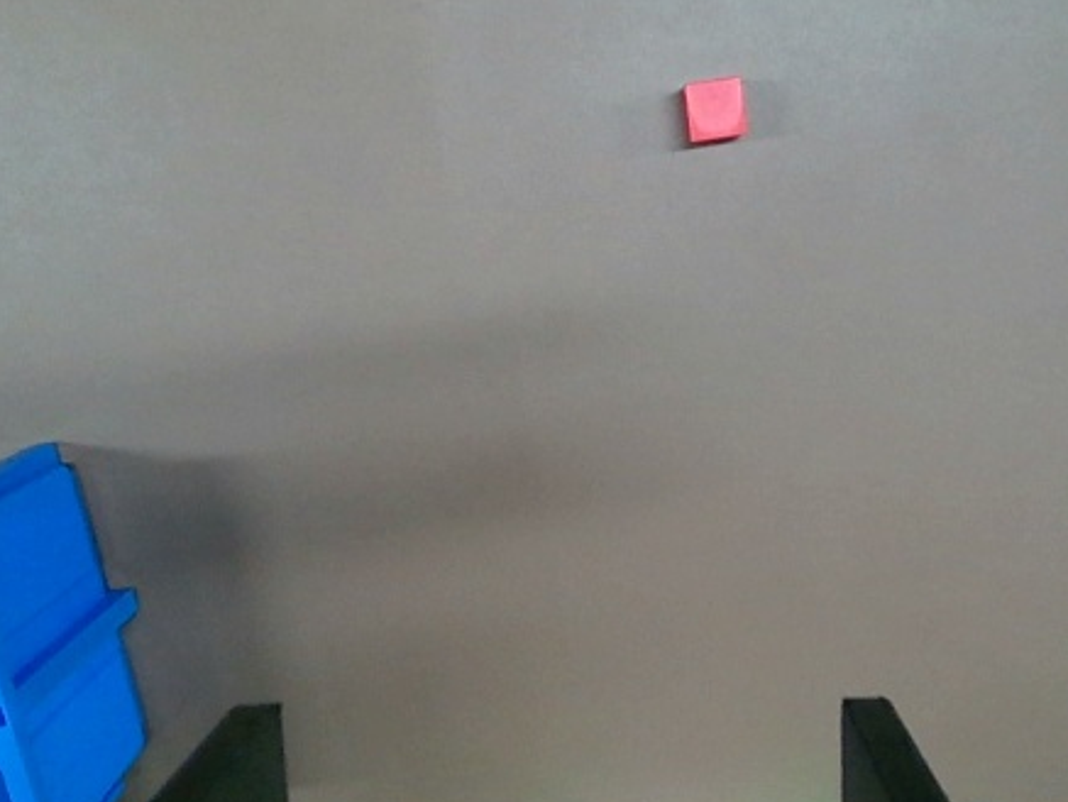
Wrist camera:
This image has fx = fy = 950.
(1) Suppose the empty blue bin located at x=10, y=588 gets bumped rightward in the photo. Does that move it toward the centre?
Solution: yes
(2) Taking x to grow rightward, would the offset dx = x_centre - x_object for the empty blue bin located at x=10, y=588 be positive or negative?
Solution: positive
